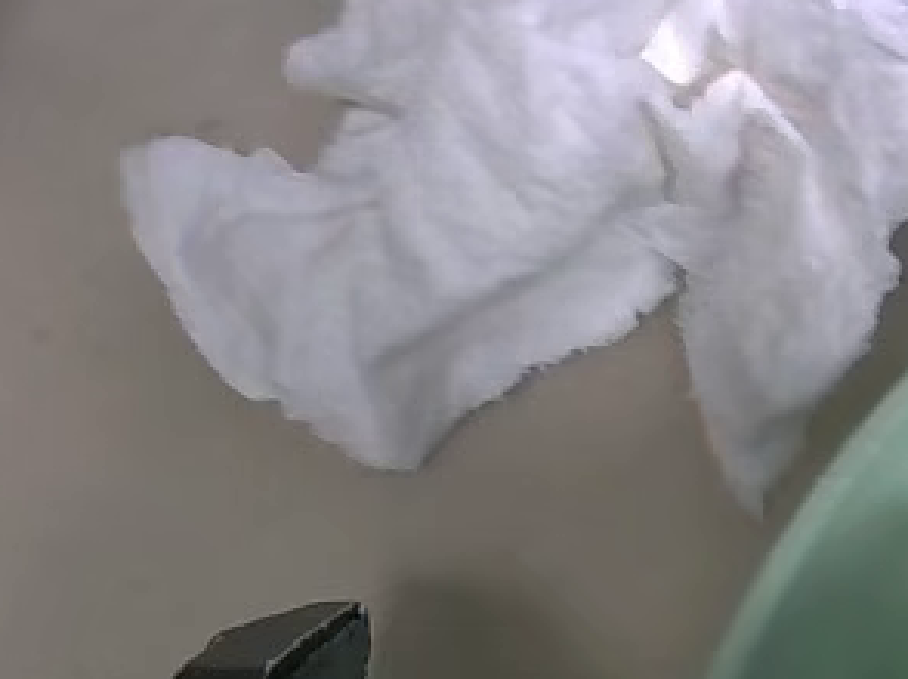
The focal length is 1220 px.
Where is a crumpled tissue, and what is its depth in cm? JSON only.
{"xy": [566, 180], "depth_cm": 10.5}
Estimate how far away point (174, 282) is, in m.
0.117
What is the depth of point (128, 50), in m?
0.141
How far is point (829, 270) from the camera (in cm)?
10.6
